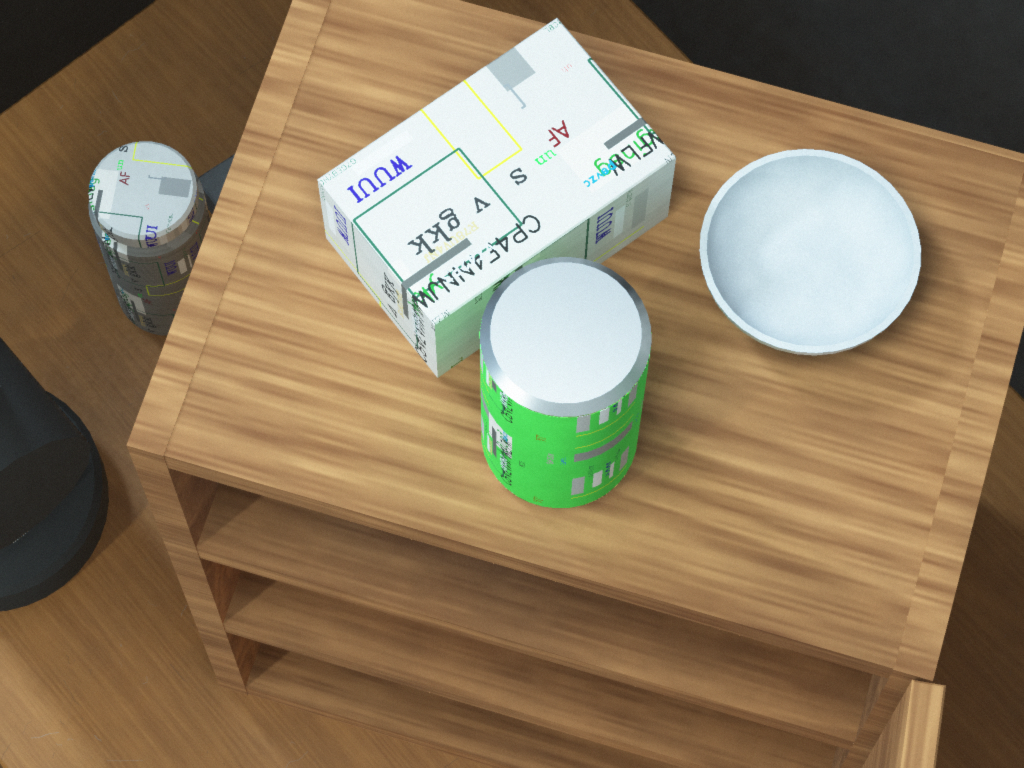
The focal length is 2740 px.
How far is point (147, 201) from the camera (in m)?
1.495
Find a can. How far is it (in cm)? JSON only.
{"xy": [562, 380], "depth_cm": 103.9}
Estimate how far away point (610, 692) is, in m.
1.395
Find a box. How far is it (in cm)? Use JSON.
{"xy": [495, 190], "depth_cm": 113.2}
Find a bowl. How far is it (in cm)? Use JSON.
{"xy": [810, 252], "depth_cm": 118.7}
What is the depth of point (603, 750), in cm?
152.0
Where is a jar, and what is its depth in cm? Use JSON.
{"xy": [148, 228], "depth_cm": 148.9}
